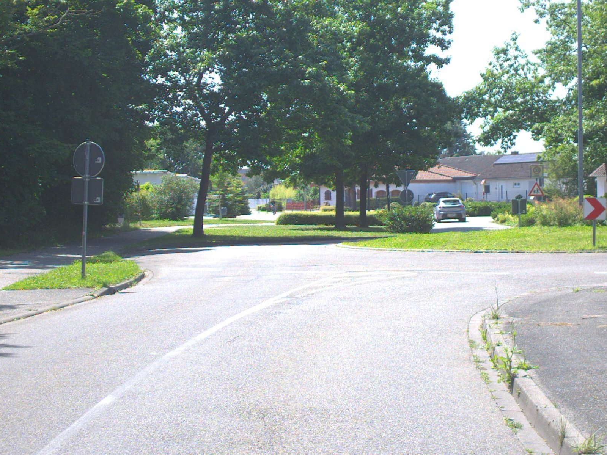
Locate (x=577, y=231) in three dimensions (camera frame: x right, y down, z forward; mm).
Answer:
(7243, 97, 34391)

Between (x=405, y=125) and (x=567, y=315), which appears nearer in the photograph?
(x=567, y=315)

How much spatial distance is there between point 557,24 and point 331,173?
40.9ft

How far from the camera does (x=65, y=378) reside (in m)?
11.4

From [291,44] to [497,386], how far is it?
32.8m

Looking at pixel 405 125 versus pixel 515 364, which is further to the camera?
pixel 405 125

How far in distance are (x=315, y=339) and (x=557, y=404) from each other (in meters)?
5.15

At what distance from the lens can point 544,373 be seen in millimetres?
10768

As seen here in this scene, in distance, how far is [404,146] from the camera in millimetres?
57767

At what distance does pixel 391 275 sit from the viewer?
24224 mm

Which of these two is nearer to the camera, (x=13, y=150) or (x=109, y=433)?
(x=109, y=433)

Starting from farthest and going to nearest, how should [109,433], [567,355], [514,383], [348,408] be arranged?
1. [567,355]
2. [514,383]
3. [348,408]
4. [109,433]

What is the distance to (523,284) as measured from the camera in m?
22.1

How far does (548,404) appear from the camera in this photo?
30.0ft

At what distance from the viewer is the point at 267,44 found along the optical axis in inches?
1658

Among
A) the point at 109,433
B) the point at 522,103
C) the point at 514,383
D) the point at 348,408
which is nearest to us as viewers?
the point at 109,433

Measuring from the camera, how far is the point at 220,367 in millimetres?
11723

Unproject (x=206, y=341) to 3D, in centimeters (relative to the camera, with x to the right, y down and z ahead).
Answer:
(-103, 121, 1386)

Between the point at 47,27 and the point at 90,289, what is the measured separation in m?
16.9

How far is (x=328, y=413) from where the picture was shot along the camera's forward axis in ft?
30.5

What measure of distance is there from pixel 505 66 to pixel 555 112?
308 cm

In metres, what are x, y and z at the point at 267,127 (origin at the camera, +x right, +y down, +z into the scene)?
(-1.18, -3.23, 42.20)

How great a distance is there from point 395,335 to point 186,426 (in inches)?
237
